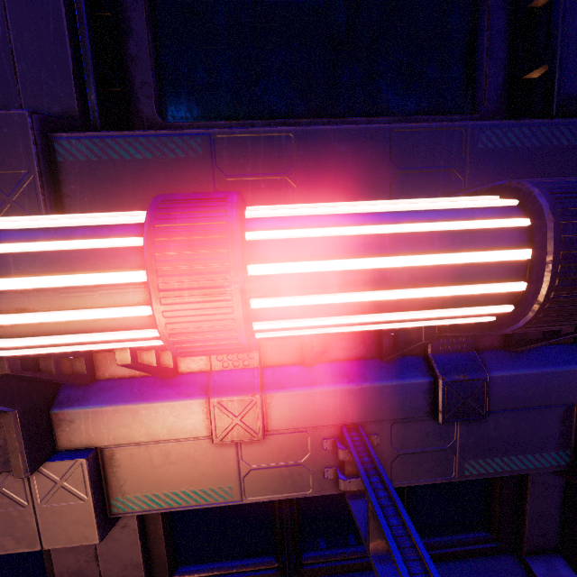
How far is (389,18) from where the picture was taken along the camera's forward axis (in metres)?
2.68

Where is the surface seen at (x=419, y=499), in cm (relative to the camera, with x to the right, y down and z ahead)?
(155, 249, 341)

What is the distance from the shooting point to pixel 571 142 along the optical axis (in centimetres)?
224

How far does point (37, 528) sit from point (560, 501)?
507 cm

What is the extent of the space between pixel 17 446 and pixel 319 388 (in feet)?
7.08

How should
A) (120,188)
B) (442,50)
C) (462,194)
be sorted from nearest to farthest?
(462,194) → (120,188) → (442,50)

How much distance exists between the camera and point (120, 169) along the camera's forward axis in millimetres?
2047

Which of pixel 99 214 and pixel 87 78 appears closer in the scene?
pixel 99 214

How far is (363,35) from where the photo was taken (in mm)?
2689

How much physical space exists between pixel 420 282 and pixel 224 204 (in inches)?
40.1

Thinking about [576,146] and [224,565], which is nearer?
[576,146]

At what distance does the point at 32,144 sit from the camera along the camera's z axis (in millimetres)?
1867

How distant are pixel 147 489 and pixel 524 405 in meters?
3.29

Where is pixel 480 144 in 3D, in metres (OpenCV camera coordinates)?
(1.46, -1.09, 2.20)

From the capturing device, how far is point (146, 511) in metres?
2.42

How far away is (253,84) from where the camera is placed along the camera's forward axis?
8.80ft

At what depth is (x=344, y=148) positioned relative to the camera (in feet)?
6.99

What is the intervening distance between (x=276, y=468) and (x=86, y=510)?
1.49 m

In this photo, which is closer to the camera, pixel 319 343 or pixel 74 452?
pixel 319 343

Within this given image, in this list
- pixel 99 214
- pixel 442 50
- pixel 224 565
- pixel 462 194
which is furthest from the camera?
pixel 224 565

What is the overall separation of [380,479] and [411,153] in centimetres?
230

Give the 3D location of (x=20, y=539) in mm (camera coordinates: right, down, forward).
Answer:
(-2075, 1943, 2232)

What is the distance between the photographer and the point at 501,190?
5.27 ft
